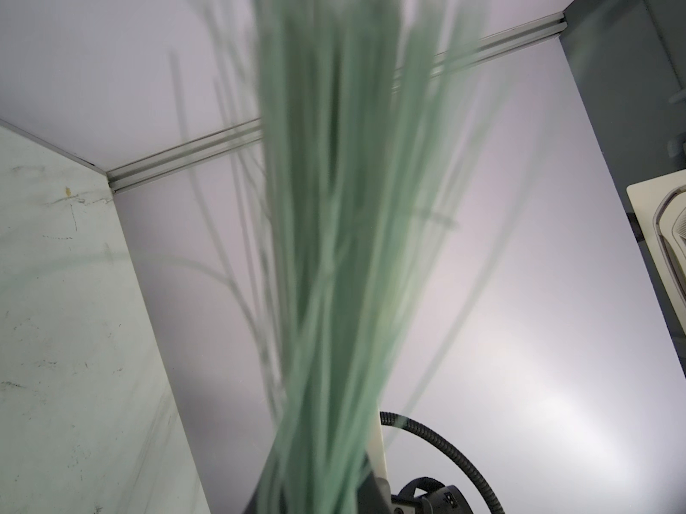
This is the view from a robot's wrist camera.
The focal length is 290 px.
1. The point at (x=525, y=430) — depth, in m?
~0.615 metres
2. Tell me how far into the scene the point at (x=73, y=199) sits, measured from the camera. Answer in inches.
~14.7 inches
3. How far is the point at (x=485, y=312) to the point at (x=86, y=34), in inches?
~28.1 inches
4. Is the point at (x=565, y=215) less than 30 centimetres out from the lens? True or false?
False
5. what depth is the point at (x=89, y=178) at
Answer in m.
~0.422 metres
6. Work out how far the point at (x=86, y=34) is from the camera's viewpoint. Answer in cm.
~27.7 centimetres
